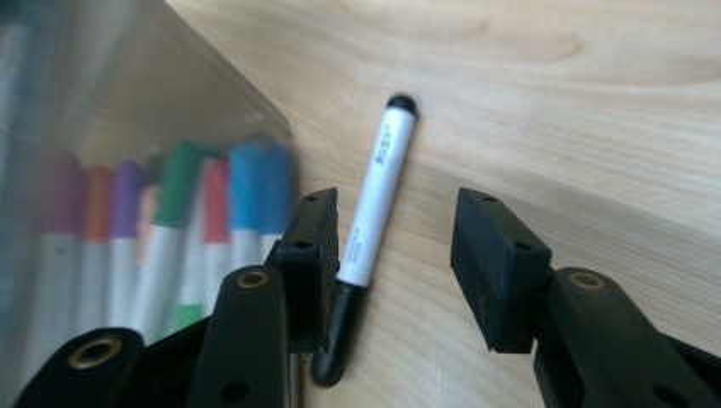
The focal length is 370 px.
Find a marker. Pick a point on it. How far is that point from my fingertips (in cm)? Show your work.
Where the fingertips would meet: pixel (389, 225), depth ≈ 11.2 cm
Marker: pixel (398, 116), depth ≈ 16.7 cm
Ahead = object depth - fingertip depth = 16.7 - 11.2 = 5.5 cm
Right of the fingertips ≈ 0.9 cm
Down from the fingertips ≈ -4.6 cm
Straight-line distance = √(ahead² + right² + down²) = √(5.5² + 0.9² + (-4.6)²) = 7.2 cm
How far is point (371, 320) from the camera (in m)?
0.169
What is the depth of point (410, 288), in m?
0.164
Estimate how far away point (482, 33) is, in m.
0.174
